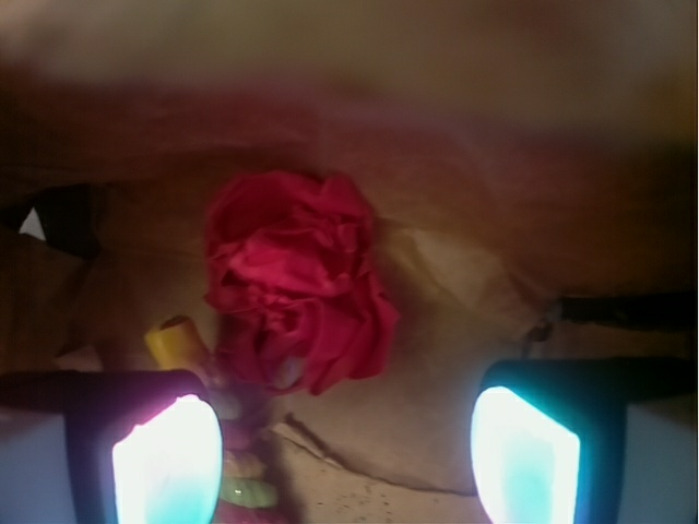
Find the depth of point (x=24, y=241). Measure in cm. Just the number.
11.4
Find the depth of point (x=436, y=380). Measure in cm. Just the number.
11.8
Find the depth of point (x=459, y=243). Measure in cm. Just the number.
10.6
Find the depth of point (x=305, y=236). Measure in cm. Just the number.
9.2
Find the depth of point (x=434, y=229). Measure in cm. Just the number.
10.5
Find the depth of point (x=406, y=311). Measure in cm. Just the number.
12.4
How far apart, point to point, are point (x=434, y=229) and point (x=217, y=322)? Measure in cm. Just the number.
7.6
